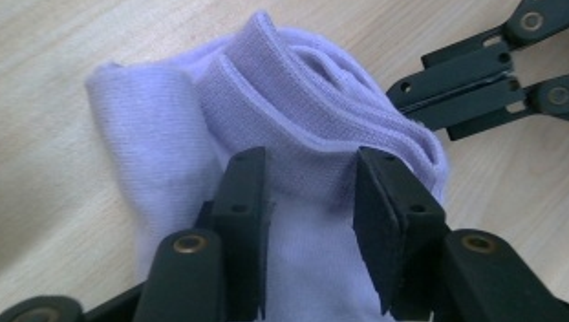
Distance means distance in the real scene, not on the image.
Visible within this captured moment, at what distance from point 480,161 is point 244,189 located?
117 millimetres

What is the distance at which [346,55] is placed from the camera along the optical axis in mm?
103

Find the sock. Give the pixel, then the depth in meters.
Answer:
(289, 119), 0.093 meters

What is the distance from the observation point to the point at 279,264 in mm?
99

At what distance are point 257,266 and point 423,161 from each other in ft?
0.158

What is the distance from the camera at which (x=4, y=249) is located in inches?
3.83

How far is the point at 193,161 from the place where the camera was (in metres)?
0.082

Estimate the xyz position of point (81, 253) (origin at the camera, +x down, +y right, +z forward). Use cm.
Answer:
(2.4, -5.4, 10.3)

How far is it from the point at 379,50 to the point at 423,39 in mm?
22

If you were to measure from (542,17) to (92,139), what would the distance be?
0.126 m

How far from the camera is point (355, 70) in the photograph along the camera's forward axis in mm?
103

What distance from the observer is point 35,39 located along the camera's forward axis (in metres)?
0.105

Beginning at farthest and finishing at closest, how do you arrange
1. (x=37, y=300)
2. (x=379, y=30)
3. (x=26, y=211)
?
(x=379, y=30) > (x=26, y=211) > (x=37, y=300)

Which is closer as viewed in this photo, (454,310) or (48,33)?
(454,310)

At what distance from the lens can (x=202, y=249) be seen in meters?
0.064

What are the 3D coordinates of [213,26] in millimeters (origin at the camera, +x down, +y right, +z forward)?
(-42, -23, 124)

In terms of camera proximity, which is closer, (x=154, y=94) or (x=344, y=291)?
(x=154, y=94)

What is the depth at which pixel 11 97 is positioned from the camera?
0.333 feet
